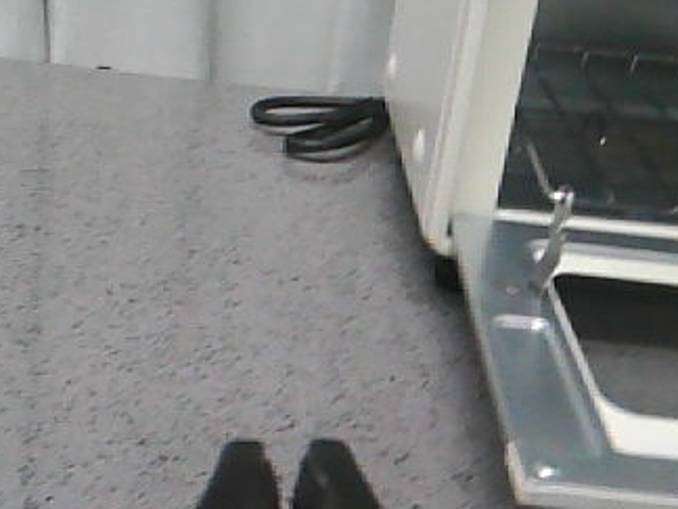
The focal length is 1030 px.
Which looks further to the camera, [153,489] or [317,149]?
[317,149]

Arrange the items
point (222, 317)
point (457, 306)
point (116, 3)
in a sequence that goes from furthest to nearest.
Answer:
point (116, 3)
point (457, 306)
point (222, 317)

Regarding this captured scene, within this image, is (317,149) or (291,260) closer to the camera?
(291,260)

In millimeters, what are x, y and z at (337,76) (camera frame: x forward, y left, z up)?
(678, 1, 118)

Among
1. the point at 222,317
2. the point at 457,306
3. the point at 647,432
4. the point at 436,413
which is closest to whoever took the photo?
the point at 647,432

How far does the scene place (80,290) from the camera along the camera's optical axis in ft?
1.33

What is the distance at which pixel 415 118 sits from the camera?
466mm

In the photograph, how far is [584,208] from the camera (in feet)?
1.41

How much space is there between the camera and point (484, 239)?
15.65 inches

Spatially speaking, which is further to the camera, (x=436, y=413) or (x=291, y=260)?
(x=291, y=260)

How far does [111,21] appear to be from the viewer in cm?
64.8

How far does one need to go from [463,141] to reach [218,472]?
30.6cm

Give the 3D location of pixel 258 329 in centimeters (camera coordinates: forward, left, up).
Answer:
(39.6, 3.1, -2.9)

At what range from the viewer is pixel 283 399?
358mm

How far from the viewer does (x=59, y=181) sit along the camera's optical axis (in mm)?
496

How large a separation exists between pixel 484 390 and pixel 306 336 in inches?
2.74

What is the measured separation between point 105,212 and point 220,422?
0.17 metres

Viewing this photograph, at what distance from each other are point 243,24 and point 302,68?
4.8 cm

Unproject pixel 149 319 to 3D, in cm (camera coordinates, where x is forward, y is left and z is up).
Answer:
(39.2, 7.2, -2.5)

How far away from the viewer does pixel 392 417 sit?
356 mm

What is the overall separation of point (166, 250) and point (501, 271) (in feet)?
0.49

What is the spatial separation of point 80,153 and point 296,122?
12.8cm

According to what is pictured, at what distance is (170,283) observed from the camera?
1.373 ft
